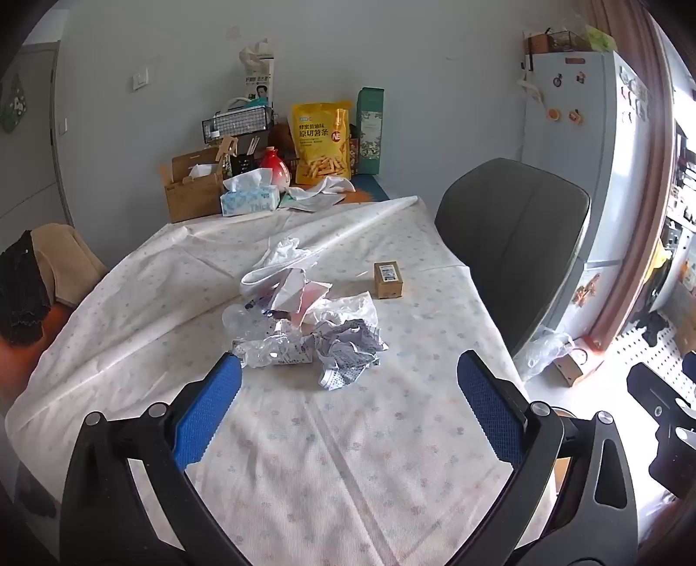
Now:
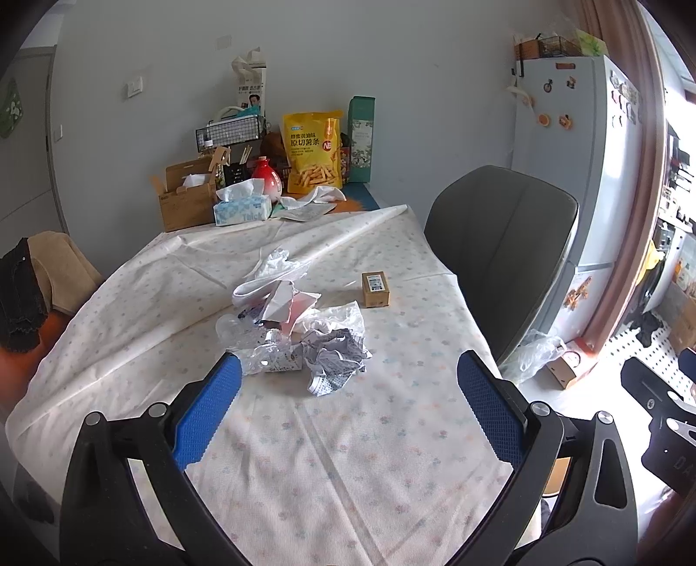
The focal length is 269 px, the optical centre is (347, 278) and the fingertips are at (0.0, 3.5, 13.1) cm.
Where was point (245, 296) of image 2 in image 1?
[254, 284]
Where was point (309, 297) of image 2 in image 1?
[321, 286]
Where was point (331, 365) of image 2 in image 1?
[344, 357]
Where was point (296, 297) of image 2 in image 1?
[307, 286]
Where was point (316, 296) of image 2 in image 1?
[327, 286]
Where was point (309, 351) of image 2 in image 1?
[321, 343]
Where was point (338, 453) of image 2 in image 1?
[350, 450]
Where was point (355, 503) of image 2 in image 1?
[368, 503]
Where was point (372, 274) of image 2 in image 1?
[384, 264]
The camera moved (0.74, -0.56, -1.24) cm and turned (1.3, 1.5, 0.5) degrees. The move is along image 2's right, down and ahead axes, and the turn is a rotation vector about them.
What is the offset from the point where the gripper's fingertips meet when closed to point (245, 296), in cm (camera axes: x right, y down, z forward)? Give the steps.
Same point in image 1: (254, 284)
Lens distortion: small
Without the rotation = (254, 284) rotated by (-1.3, -1.5, -0.5) degrees = (246, 291)
Disparity in y = 291 - 296 = -5 px, too small to triangulate
Estimated depth ≈ 25.8 cm
Right of the camera ≈ -10.3 cm
Down from the camera ≈ 1.8 cm
Offset = (right, down, depth) - fingertips = (-10.3, 1.8, 25.8) - (0.0, 3.5, 13.1) = (-10.3, -1.7, 12.7) cm
Between the fingers? no
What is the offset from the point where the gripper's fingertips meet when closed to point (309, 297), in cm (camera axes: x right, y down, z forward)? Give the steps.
Same point in image 1: (321, 286)
Lens distortion: small
Without the rotation = (321, 286) rotated by (-1.3, -1.5, -0.5) degrees = (314, 292)
Disparity in x = 314 - 309 = 5 px, too small to triangulate
Estimated depth ≈ 31.1 cm
Right of the camera = (x - centre x) * depth / focal length = (309 - 347) * 31.1 / 269 = -4.4 cm
Down from the camera = (y - centre y) * depth / focal length = (297 - 278) * 31.1 / 269 = 2.2 cm
Offset = (right, down, depth) - fingertips = (-4.4, 2.2, 31.1) - (0.0, 3.5, 13.1) = (-4.4, -1.3, 18.0) cm
Between the fingers? no
